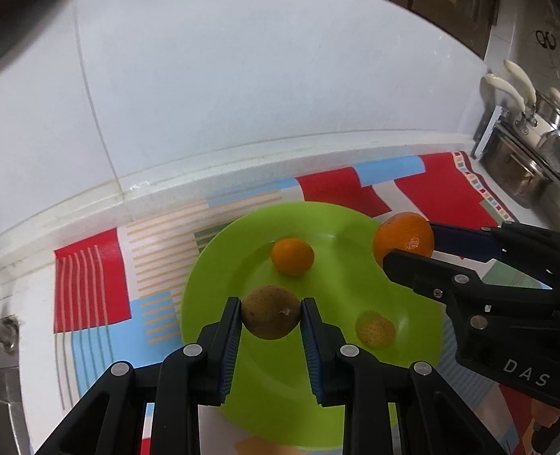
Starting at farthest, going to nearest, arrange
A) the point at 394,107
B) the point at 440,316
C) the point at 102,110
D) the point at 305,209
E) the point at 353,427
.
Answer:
the point at 394,107 > the point at 305,209 > the point at 440,316 > the point at 102,110 > the point at 353,427

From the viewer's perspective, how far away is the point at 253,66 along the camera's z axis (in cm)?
18.4

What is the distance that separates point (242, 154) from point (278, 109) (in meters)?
0.06

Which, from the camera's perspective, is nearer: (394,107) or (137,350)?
(137,350)

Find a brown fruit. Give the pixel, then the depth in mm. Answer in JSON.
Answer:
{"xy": [271, 311], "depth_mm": 101}

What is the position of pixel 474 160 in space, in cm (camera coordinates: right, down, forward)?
(48.9, -17.7, 46.1)

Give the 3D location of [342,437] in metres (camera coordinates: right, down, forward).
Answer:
(0.042, 0.134, 0.112)

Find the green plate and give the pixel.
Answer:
(236,392)

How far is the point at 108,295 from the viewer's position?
177mm

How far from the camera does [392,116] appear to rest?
11.82 inches

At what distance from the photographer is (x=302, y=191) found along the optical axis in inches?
10.69

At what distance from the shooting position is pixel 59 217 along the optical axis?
0.18m

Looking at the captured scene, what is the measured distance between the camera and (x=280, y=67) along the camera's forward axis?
0.640 ft

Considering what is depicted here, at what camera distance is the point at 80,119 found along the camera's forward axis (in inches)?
5.49

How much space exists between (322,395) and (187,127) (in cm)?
22.2

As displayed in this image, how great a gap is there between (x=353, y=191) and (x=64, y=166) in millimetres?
318

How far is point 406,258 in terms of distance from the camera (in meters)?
0.11

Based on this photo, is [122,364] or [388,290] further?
[388,290]

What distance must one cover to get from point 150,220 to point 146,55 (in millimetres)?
158
